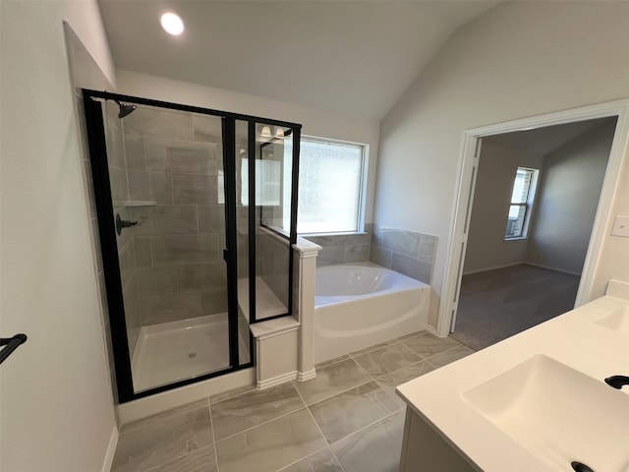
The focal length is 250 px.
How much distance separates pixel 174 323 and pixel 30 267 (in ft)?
6.72

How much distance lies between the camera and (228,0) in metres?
1.79

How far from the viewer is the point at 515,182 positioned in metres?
4.86

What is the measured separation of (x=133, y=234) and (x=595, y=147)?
22.9 feet

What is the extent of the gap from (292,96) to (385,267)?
2232 millimetres

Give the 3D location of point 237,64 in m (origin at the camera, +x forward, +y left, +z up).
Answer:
(2.19, 0.67, 1.48)

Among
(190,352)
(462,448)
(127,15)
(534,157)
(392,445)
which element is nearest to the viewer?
(462,448)

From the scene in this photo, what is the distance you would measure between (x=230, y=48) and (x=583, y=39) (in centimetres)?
244

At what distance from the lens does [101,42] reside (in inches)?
64.6

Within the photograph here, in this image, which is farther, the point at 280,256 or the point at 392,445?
the point at 280,256

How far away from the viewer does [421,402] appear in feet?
2.29

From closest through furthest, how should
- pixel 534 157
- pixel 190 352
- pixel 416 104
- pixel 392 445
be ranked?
pixel 392 445 → pixel 190 352 → pixel 416 104 → pixel 534 157

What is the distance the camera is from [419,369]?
2121 mm

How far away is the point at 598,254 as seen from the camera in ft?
5.14

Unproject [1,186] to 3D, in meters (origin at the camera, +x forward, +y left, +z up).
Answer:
(0.65, 0.80, 0.13)

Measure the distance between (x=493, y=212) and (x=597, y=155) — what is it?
185cm

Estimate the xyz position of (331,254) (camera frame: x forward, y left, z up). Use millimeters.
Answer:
(3270, -222, -235)

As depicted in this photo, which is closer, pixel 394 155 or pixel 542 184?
pixel 394 155

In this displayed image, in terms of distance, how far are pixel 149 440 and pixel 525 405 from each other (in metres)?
1.87

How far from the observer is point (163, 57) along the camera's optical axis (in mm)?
2025

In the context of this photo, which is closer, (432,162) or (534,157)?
(432,162)

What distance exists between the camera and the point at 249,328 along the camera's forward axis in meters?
1.87

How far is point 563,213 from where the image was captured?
4.84 meters
